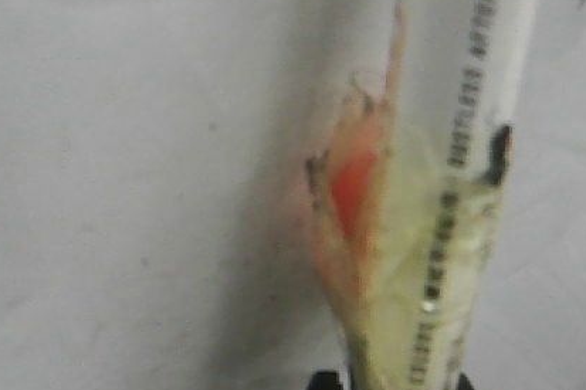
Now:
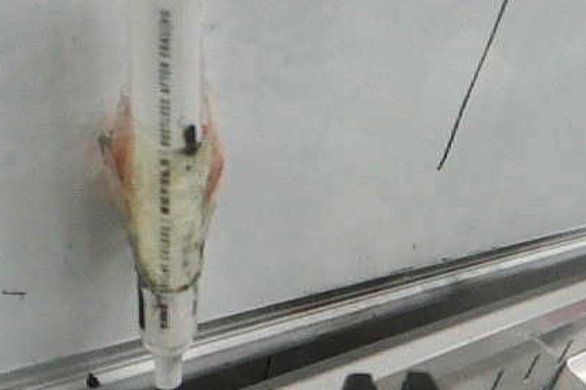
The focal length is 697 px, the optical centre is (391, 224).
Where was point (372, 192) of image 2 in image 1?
[530, 354]
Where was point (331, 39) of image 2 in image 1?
[523, 191]
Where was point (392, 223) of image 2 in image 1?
[545, 382]
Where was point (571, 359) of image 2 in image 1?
out of view
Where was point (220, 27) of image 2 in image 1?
hidden
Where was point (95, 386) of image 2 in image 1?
out of view
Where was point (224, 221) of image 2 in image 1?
out of view
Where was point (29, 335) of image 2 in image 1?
out of view
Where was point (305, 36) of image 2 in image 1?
hidden
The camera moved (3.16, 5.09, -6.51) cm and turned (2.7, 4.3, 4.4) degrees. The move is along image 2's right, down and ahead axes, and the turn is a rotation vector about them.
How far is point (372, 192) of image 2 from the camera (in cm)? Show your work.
Same point in image 1: (530, 354)
Lens distortion: small
Corrected for the turn = (530, 354) rotated by (-2.7, -4.3, -4.4) degrees = (488, 377)
Shift in y = 377 - 192 = 185 px
Pixels from centre = 377 - 224 = 153 px
Depth = (focal length * move down - pixels from centre * move ahead) / shift = (697 * 5.09 - 153 * (-6.51)) / 185 = (3547.73 - (-996.03)) / 185 = 4543.76 / 185 = 24.6 cm
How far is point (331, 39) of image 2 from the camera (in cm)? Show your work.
Same point in image 1: (523, 191)
Lens distortion: small
Corrected for the turn = (523, 191) rotated by (-2.7, -4.3, -4.4) degrees = (468, 216)
Shift in y = 216 - 39 = 177 px
Pixels from centre = 216 - 224 = -8 px
Depth = (focal length * move down - pixels from centre * move ahead) / shift = (697 * 5.09 - (-8) * (-6.51)) / 177 = (3547.73 - 52.08) / 177 = 3495.65 / 177 = 19.7 cm
